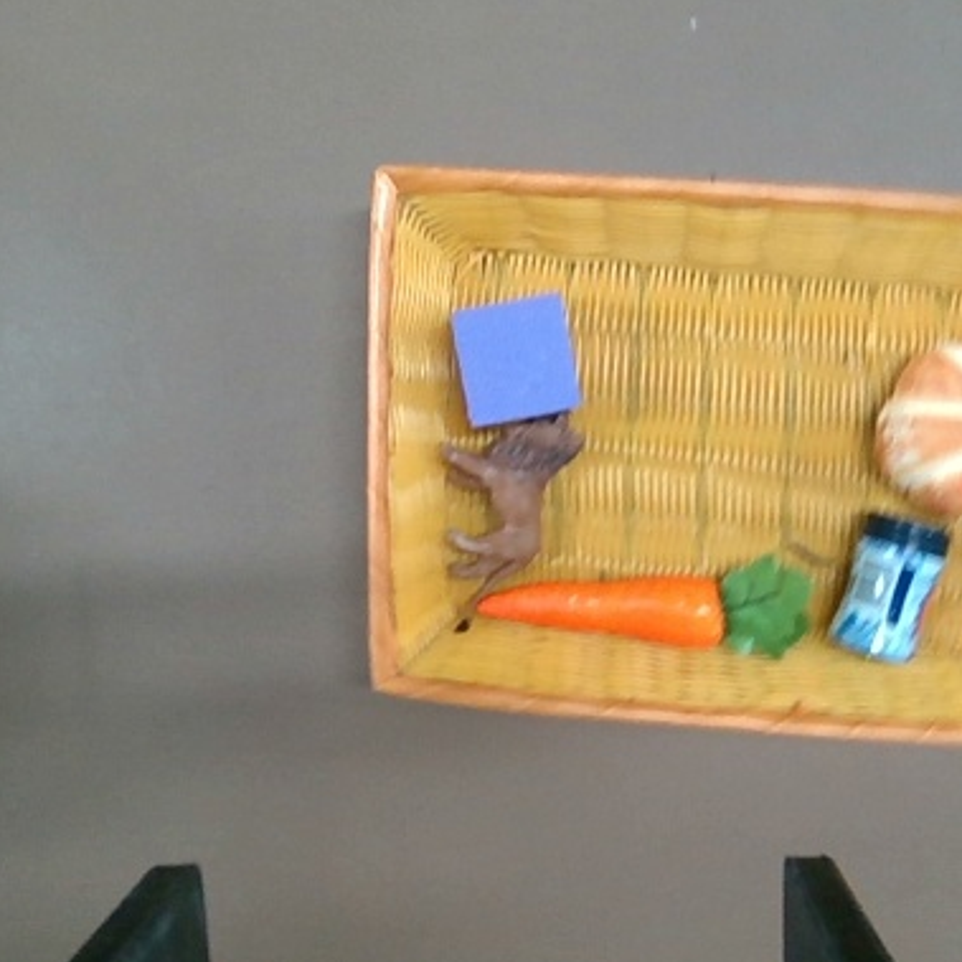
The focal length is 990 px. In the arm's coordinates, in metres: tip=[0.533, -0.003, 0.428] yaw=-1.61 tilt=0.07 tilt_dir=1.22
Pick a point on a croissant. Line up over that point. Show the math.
Croissant: at (940, 455)
Spot straight below the gripper: (588, 549)
Error right in the picture ≈ 0.192 m
Error up in the picture ≈ 0.055 m
Picture right, in the arm's axes = (cos(yaw), sin(yaw)) = (cos(-1.61), sin(-1.61)) = (-0.039, -0.999)
Picture up, in the arm's axes = (-sin(yaw), cos(yaw)) = (0.999, -0.039)
Move = error right · picture right + error up · picture up = 0.192 · (-0.039, -0.999) + 0.055 · (0.999, -0.039) = (0.047, -0.194) m
Target = tip + move = (0.533, -0.003) + (0.047, -0.194) = (0.580, -0.197) m
Length of the move = √(0.047² + (-0.194)²) = 0.200 m
Lined up before the move (within 0.02 m)? 0.200 ≥ 0.02, so no
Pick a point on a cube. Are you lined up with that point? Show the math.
Cube: at (516, 359)
Spot straight below the gripper: (588, 549)
Error right in the picture ≈ -0.033 m
Error up in the picture ≈ 0.109 m
Picture right, in the arm's axes = (cos(yaw), sin(yaw)) = (cos(-1.61), sin(-1.61)) = (-0.039, -0.999)
Picture up, in the arm's axes = (-sin(yaw), cos(yaw)) = (0.999, -0.039)
Move = error right · picture right + error up · picture up = -0.033 · (-0.039, -0.999) + 0.109 · (0.999, -0.039) = (0.110, 0.029) m
Target = tip + move = (0.533, -0.003) + (0.110, 0.029) = (0.643, 0.026) m
Length of the move = √(0.110² + 0.029²) = 0.114 m
Lined up (within 0.02 m)? 0.114 ≥ 0.02, so no
